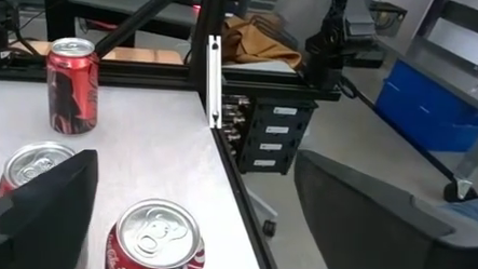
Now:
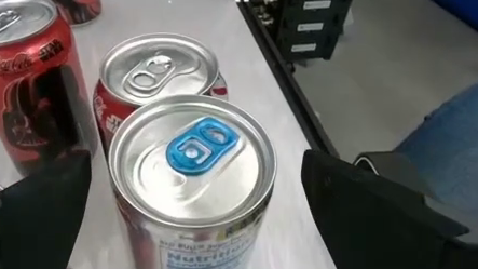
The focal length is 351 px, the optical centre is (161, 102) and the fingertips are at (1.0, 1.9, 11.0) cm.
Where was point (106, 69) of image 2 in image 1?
[120, 225]
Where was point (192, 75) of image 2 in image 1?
[181, 240]
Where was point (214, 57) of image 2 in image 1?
[197, 226]
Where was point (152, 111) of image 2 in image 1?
out of view
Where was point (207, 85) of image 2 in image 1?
[192, 252]
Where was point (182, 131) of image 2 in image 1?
out of view
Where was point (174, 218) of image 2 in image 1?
out of view
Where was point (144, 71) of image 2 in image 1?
[148, 234]
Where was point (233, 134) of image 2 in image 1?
out of view
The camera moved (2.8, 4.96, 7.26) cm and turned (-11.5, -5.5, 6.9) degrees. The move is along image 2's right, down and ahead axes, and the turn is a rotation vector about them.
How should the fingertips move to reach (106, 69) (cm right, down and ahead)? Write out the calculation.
In image 1: (120, 225)
Lens distortion: small
With the camera's turn undone = (120, 225) rotated by (11.5, 5.5, -6.9) degrees = (165, 152)
Parallax in y = 152 − 69 = 83 px
Pixels from centre = 152 − 102 = 50 px
Depth = (focal length × move down − pixels from centre × move ahead) / parallax = (351 × 4.96 − 50 × 7.26) / 83 = (1740.96 − 363) / 83 = 1377.96 / 83 = 16.6 cm
Right of the camera = (x − centre x) × depth / focal length = (106 − 161) × 16.6 / 351 = -2.6 cm
Down from the camera = (y − centre y) × depth / focal length = (69 − 102) × 16.6 / 351 = -1.6 cm
Offset = (right, down, depth) − fingertips = (-2.6, -1.6, 16.6) − (1.0, 1.9, 11.0) = (-3.6, -3.5, 5.6) cm
Is that point where the fingertips would close? no
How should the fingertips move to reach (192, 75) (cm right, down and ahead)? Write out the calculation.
In image 1: (181, 240)
Lens distortion: small
With the camera's turn undone = (181, 240) rotated by (11.5, 5.5, -6.9) degrees = (225, 160)
Parallax in y = 160 − 75 = 85 px
Pixels from centre = 160 − 102 = 58 px
Depth = (focal length × move down − pixels from centre × move ahead) / parallax = (351 × 4.96 − 58 × 7.26) / 85 = (1740.96 − 421.08) / 85 = 1319.88 / 85 = 15.5 cm
Right of the camera = (x − centre x) × depth / focal length = (192 − 161) × 15.5 / 351 = 1.4 cm
Down from the camera = (y − centre y) × depth / focal length = (75 − 102) × 15.5 / 351 = -1.2 cm
Offset = (right, down, depth) − fingertips = (1.4, -1.2, 15.5) − (1.0, 1.9, 11.0) = (0.4, -3.1, 4.5) cm
Is that point where the fingertips would close? no
